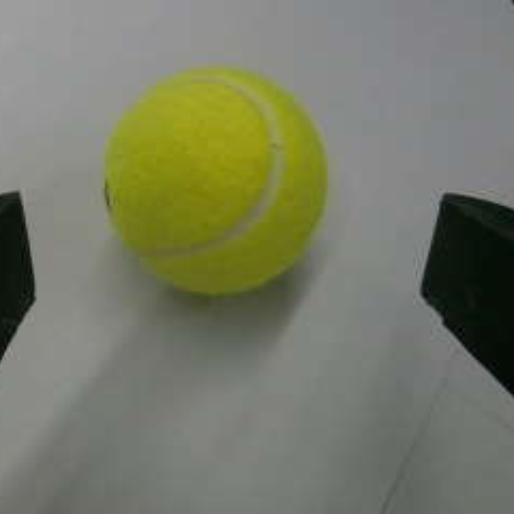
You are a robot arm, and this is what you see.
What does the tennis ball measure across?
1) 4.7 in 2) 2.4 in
2) 2.4 in
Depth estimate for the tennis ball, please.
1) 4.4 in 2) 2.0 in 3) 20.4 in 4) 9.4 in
1) 4.4 in
